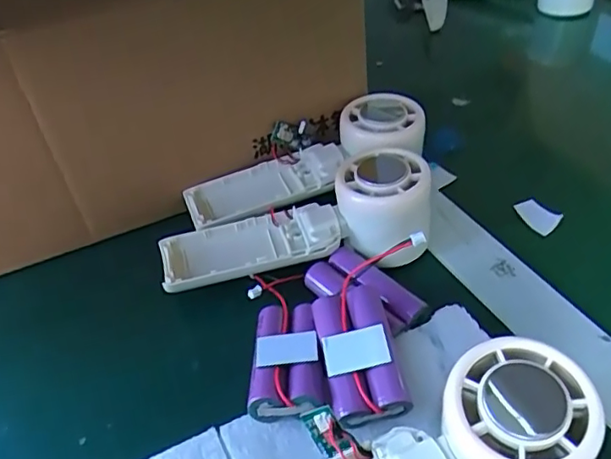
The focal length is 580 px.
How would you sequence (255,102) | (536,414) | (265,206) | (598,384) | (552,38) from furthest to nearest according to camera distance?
(552,38)
(255,102)
(265,206)
(598,384)
(536,414)

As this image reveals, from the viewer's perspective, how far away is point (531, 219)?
380mm

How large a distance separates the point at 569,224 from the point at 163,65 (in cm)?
57.4

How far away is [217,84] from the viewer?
47.8 centimetres

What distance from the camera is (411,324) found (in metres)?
0.308

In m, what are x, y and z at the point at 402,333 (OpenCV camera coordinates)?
(0.051, 0.054, 0.305)

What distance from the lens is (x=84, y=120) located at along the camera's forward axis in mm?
459

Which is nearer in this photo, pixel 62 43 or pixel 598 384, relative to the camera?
pixel 598 384

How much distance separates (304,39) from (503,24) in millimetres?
286

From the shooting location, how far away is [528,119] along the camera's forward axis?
70.0cm

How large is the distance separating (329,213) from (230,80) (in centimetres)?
19.0

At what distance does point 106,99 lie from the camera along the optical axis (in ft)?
1.428

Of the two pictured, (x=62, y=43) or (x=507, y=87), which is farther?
(x=507, y=87)

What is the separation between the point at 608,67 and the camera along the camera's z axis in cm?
65.7

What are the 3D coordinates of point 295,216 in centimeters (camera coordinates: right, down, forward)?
(-0.6, -0.8, 36.4)

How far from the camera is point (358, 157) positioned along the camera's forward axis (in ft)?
1.174

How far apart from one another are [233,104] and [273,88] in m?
0.040

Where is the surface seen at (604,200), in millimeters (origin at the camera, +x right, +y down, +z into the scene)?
(377, -37, 733)

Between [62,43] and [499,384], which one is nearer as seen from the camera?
[499,384]

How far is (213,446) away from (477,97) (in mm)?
552

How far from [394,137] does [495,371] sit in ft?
0.626

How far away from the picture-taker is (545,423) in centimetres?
20.8

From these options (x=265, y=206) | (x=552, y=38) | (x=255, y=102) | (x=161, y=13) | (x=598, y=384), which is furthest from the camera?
(x=552, y=38)
